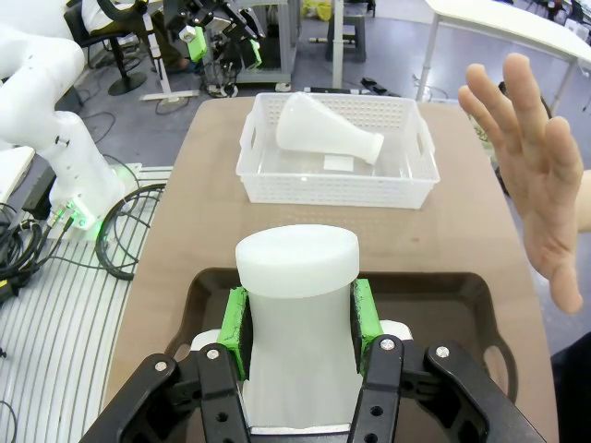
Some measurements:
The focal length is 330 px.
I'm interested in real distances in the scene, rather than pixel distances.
[request] What distance is there between the point at [39, 185] and the point at [389, 385]? Roughly is fine. Answer in a sentence.
[reply] I'd say 95 centimeters.
[request] Tell me if the point at [360, 340] is farther away than the point at [389, 385]. (Y/N)
[reply] Y.
[request] How far is it from the point at [103, 37] over to the point at [27, 278]? Roughly is fine. Tell me briefly.
[reply] Around 237 centimeters, point to point.
[request] Next, the distance between the point at [219, 163] and the point at [247, 301]. Roughly is fine. Answer in a sentence.
[reply] I'd say 48 centimeters.
